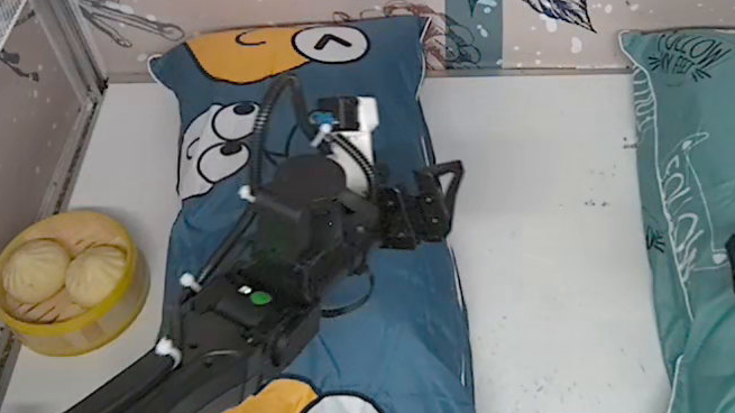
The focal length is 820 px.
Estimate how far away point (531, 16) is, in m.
1.21
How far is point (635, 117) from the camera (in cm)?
116.7
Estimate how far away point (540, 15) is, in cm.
120.9
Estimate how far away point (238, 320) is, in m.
0.59
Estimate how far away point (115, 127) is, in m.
1.20
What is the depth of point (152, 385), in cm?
51.7
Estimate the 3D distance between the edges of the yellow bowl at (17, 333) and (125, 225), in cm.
16.8
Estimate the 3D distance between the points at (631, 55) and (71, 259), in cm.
79.3
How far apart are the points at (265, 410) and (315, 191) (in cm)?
30.4
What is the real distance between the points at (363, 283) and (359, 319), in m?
0.03
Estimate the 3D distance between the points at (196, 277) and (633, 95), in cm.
74.2
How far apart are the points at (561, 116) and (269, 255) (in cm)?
63.5
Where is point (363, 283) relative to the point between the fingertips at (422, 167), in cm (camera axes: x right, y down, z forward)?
-5.1, 10.0, -8.9
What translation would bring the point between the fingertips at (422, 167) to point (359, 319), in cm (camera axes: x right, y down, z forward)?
-5.4, 13.3, -8.6
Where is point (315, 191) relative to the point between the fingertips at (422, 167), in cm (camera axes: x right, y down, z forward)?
-7.6, 1.2, -19.7
